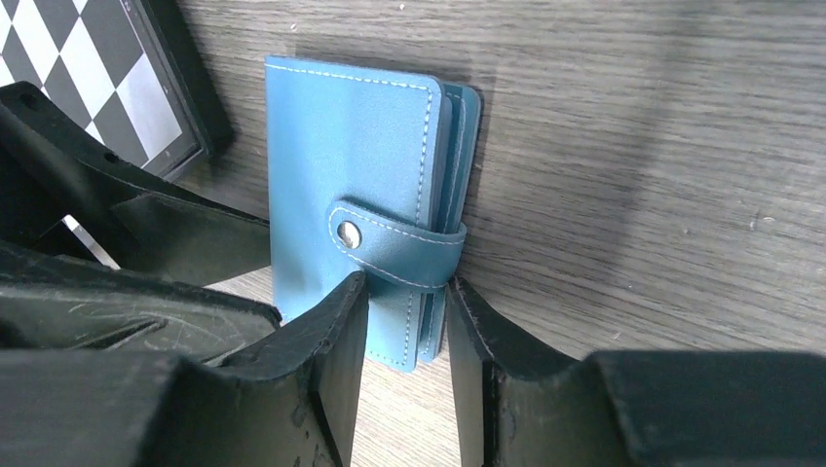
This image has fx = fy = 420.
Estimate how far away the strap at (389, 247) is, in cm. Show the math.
Actual size ≈ 4.5 cm
Endpoints: (329, 235), (458, 262)
Size in the image = √((458 - 329)² + (262 - 235)²) = 132 px
Distance = focal length · actual size / size in the image = 420 · 4.5 / 132 = 14.3 cm
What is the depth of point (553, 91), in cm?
11.4
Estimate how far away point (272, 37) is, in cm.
16.1
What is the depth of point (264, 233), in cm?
17.9
